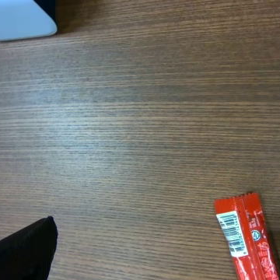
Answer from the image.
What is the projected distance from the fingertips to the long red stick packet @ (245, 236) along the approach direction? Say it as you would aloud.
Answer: Sixty-eight millimetres.
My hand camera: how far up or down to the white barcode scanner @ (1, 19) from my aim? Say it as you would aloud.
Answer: Seventy-five millimetres up.
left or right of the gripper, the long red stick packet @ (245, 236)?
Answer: Right.
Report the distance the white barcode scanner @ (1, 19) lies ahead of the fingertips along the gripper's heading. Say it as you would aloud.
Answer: One hundred sixty millimetres.
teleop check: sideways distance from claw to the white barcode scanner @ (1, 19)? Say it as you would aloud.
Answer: One hundred forty-nine millimetres to the left.
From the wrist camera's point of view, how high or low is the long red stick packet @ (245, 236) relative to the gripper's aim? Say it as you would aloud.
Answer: Seventy-two millimetres down.
